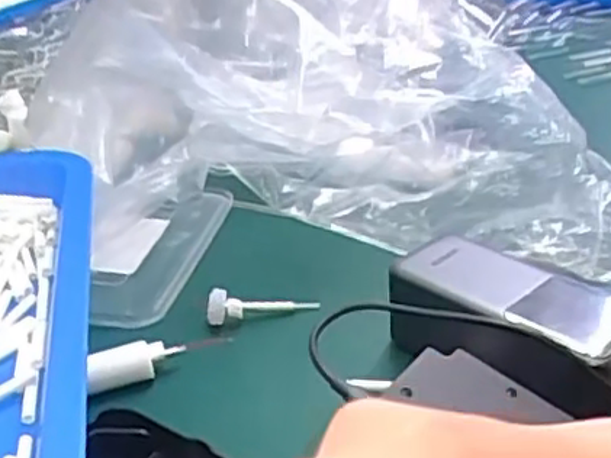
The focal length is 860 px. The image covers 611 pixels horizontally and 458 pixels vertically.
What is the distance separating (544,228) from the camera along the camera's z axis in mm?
516

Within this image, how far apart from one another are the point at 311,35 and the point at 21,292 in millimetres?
292

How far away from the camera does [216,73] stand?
2.074 feet

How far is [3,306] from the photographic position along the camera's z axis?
404 mm

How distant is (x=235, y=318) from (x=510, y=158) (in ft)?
0.724

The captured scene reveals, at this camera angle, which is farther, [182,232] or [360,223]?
[182,232]

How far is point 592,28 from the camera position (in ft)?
2.798

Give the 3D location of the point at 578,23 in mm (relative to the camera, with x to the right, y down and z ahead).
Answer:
(277, -208, 869)

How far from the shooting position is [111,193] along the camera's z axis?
0.554 meters

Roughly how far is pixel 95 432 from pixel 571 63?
58.0 cm

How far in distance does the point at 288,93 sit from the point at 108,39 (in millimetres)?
141

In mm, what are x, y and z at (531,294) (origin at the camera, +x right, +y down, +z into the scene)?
(109, 32, 411)

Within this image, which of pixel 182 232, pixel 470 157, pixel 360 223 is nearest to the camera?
pixel 360 223

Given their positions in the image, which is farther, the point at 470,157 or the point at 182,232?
the point at 182,232

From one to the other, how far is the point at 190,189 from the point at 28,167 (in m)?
0.093

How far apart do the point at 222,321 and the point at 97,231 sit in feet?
0.379

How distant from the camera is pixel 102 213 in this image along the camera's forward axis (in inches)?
21.89

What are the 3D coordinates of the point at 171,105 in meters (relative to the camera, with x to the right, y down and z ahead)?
(-0.088, -0.082, 0.578)

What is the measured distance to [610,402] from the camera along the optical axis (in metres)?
0.380

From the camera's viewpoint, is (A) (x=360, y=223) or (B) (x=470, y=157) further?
(B) (x=470, y=157)

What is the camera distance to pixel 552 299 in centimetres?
41.0

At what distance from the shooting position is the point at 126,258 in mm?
561

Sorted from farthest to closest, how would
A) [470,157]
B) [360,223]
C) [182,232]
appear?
1. [182,232]
2. [470,157]
3. [360,223]
